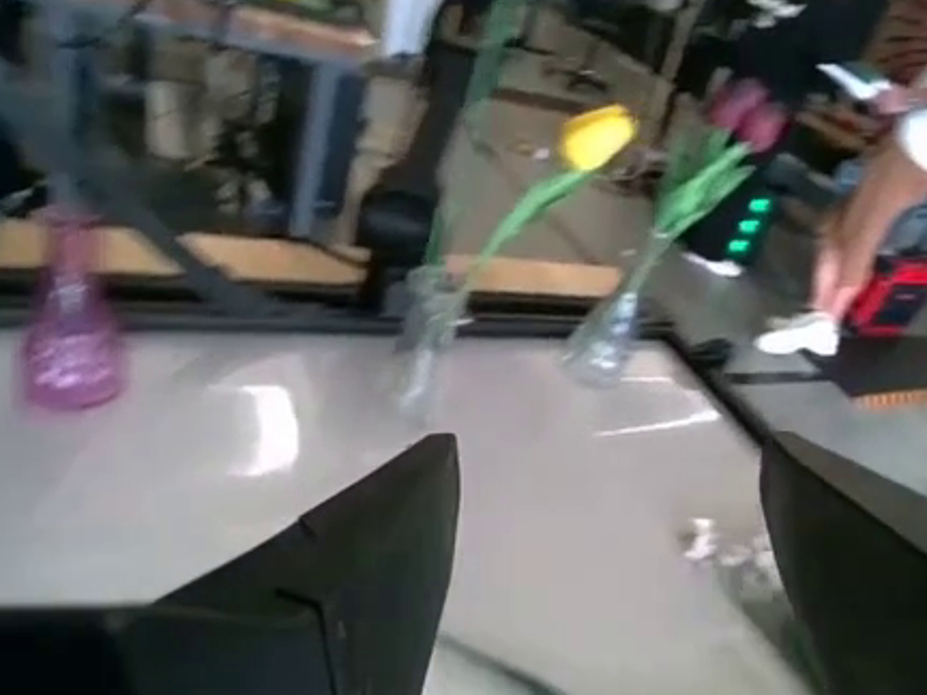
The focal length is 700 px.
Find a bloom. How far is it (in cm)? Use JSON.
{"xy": [599, 131], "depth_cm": 44.5}
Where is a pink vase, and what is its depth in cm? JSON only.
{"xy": [74, 346], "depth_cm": 49.6}
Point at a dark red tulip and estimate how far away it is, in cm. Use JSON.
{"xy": [743, 95], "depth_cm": 63.3}
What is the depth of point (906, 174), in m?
2.578
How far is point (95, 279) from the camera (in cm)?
49.9
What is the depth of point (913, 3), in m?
3.495
